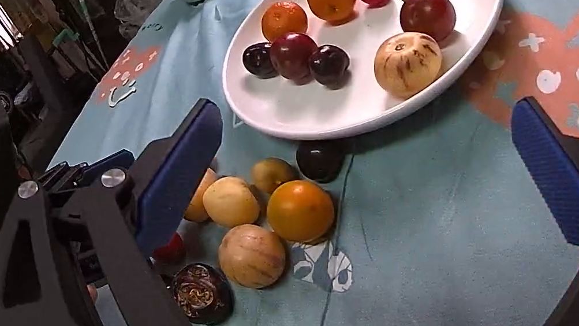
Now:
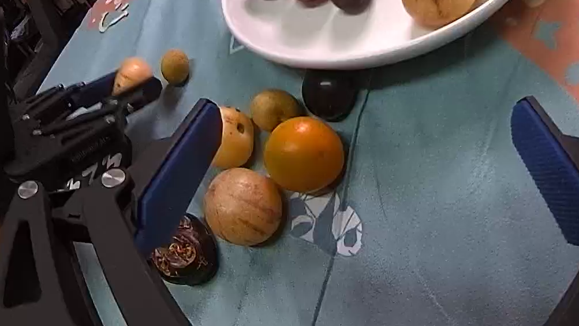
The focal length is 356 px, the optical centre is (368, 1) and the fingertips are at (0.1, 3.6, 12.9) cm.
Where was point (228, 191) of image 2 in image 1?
[239, 243]
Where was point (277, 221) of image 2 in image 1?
[282, 267]
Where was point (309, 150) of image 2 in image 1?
[303, 206]
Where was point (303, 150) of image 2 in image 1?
[298, 206]
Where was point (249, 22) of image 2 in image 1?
[247, 100]
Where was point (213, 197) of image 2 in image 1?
[226, 248]
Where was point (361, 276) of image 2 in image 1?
[353, 307]
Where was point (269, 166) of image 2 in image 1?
[272, 222]
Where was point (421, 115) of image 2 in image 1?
[397, 173]
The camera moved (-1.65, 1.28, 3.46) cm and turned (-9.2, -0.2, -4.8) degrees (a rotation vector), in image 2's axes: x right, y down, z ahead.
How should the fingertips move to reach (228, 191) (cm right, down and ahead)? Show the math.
In image 1: (239, 243)
Lens distortion: too large to triangulate
Depth by eye ≈ 14.3 cm
Right of the camera ≈ -6.7 cm
Down from the camera ≈ 9.1 cm
From the fingertips = (right, down, depth) − fingertips = (-6.7, 9.1, 14.3) − (0.1, 3.6, 12.9) = (-6.8, 5.5, 1.4) cm
Is that point where the fingertips would close? no
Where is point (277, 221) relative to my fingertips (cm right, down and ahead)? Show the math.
In image 1: (282, 267)
Lens distortion: too large to triangulate
Depth by eye ≈ 14.7 cm
Right of the camera ≈ -4.5 cm
Down from the camera ≈ 10.8 cm
From the fingertips = (right, down, depth) − fingertips = (-4.5, 10.8, 14.7) − (0.1, 3.6, 12.9) = (-4.6, 7.2, 1.8) cm
Is that point where the fingertips would close? no
